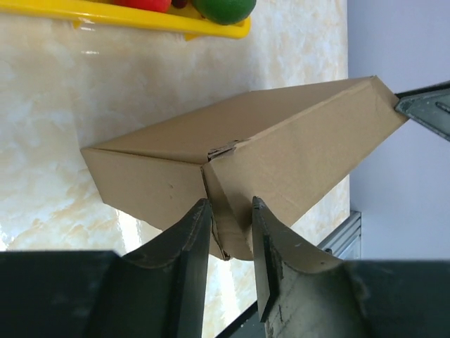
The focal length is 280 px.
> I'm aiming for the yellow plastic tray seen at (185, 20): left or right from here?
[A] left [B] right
[A]
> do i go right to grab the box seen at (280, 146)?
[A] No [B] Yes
[B]
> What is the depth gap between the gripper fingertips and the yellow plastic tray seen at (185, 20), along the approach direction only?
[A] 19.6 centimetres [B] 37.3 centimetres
[A]
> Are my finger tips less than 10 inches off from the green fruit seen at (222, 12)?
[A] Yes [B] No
[A]
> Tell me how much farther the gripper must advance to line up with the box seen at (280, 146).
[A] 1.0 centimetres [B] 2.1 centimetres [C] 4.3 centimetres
[C]
